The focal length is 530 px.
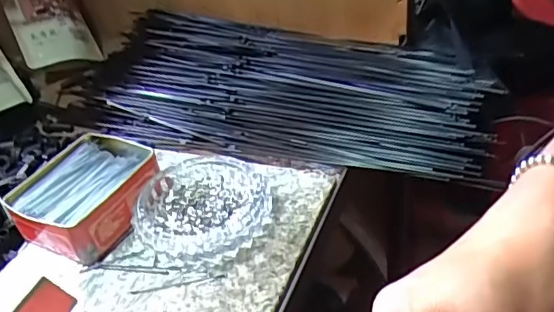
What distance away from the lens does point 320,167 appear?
0.57 metres

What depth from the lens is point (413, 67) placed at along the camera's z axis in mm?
670

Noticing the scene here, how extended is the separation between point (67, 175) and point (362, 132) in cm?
31.6

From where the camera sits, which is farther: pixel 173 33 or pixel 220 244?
pixel 173 33

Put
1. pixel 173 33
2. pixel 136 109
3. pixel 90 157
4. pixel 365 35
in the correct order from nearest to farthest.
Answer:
pixel 90 157, pixel 136 109, pixel 173 33, pixel 365 35

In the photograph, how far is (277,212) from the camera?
50.0 cm

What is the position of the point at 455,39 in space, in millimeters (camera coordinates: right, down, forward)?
(240, -156, 706)

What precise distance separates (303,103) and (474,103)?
0.20m

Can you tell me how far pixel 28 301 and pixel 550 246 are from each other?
38.3 centimetres

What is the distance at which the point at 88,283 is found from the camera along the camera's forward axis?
464 millimetres

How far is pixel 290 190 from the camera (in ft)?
1.72

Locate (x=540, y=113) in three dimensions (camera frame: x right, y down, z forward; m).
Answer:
(0.554, -0.090, 1.107)

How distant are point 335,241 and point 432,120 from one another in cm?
67.0

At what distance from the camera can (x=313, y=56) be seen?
0.72 meters

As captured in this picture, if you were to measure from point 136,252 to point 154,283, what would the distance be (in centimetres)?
4.7

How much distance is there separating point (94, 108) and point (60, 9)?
0.790ft

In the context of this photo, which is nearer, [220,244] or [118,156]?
[220,244]

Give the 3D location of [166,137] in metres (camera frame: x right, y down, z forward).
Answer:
(-0.138, -0.022, 0.655)

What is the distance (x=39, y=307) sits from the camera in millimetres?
426

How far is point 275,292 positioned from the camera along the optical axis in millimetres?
424

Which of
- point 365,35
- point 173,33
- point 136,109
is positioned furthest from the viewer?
point 365,35

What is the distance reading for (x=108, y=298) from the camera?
1.469ft

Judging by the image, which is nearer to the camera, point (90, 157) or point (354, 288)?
point (90, 157)
